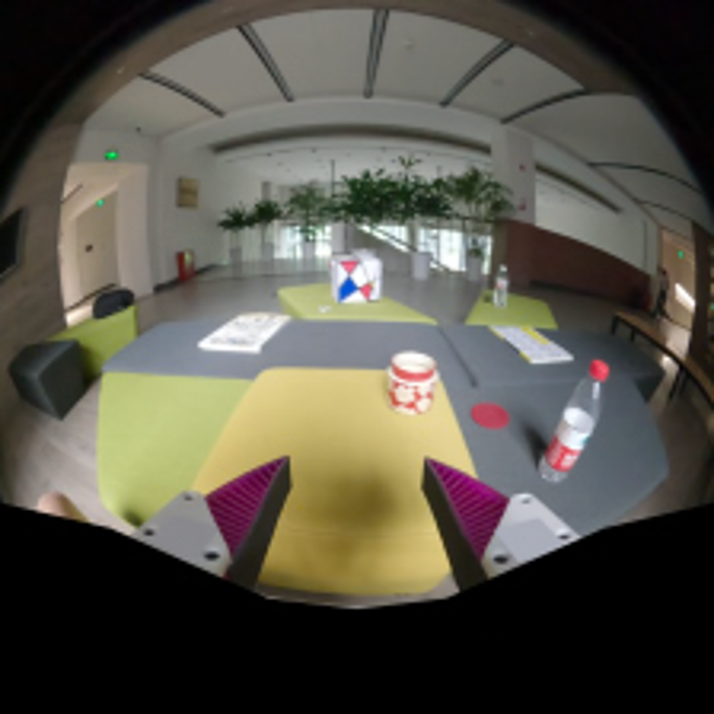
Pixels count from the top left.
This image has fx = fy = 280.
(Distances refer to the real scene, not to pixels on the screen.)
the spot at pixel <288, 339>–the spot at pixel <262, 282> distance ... 3.551 metres
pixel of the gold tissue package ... No gold tissue package visible
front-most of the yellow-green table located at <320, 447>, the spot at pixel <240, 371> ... The yellow-green table located at <320, 447>
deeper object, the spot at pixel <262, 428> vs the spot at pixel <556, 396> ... The spot at pixel <556, 396>
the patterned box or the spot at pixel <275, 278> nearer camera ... The patterned box
